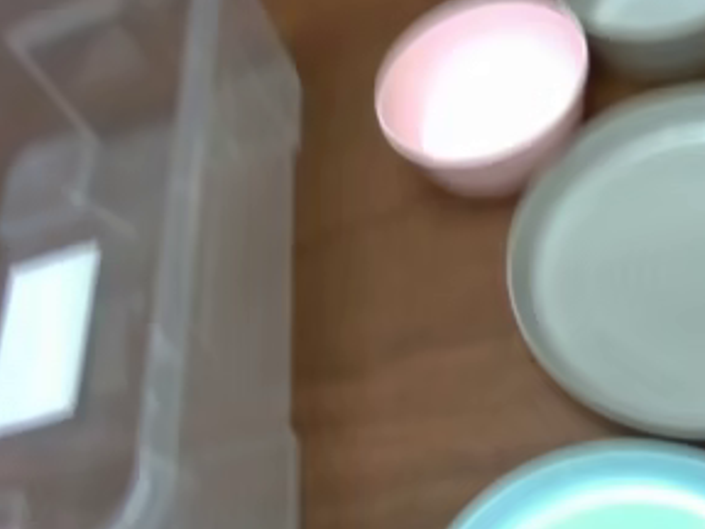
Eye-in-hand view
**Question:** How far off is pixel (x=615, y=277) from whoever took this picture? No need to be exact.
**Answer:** 0.39 m

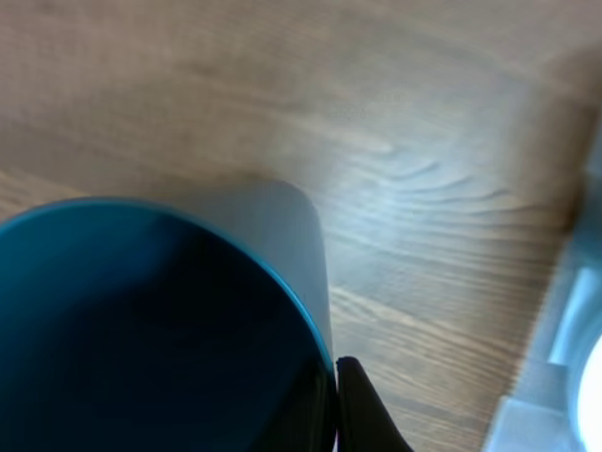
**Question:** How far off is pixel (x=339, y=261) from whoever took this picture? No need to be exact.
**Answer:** 0.32 m

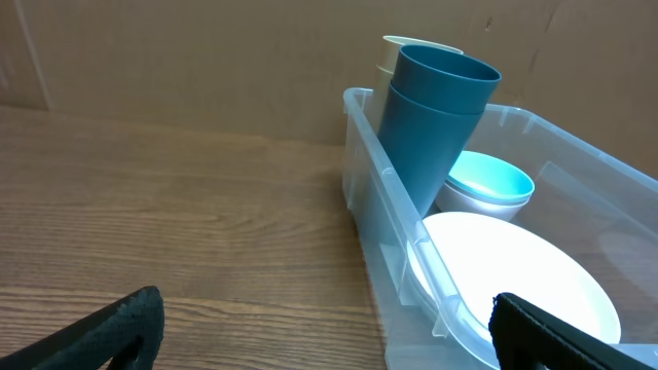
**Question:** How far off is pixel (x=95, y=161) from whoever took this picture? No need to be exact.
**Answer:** 0.45 m

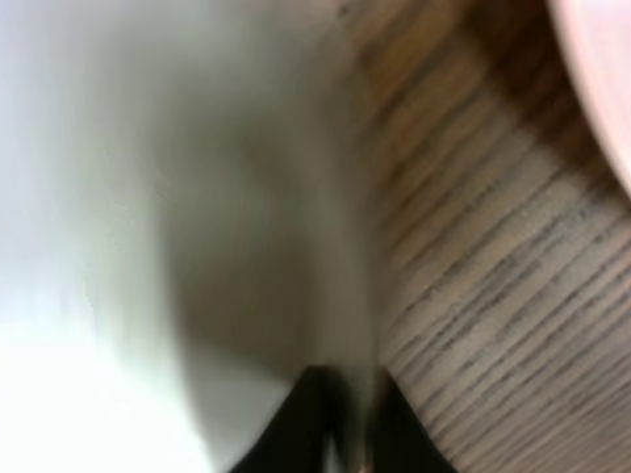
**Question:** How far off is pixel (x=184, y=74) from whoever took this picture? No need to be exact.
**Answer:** 0.09 m

